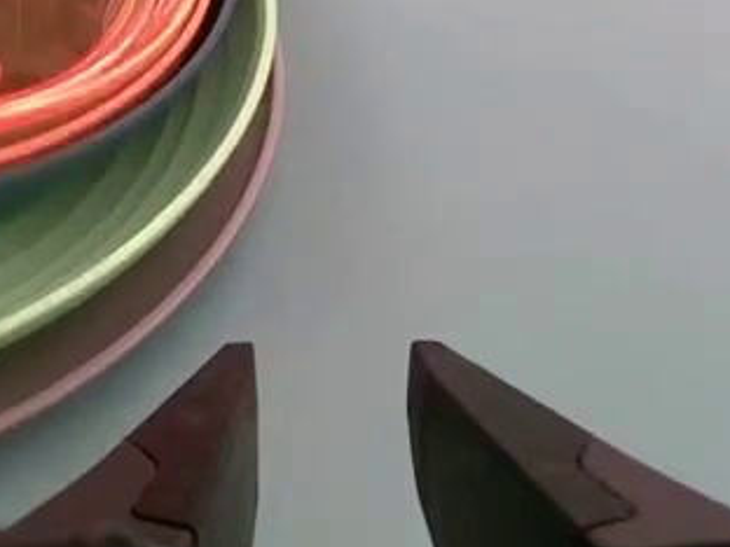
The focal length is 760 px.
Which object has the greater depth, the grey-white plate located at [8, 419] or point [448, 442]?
the grey-white plate located at [8, 419]
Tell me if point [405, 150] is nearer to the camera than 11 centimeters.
no
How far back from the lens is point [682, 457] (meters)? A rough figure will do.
0.21 meters
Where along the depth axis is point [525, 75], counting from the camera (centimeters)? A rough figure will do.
28 centimeters
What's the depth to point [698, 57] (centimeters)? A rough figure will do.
31 centimeters
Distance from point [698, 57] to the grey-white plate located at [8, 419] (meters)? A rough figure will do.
0.28 meters
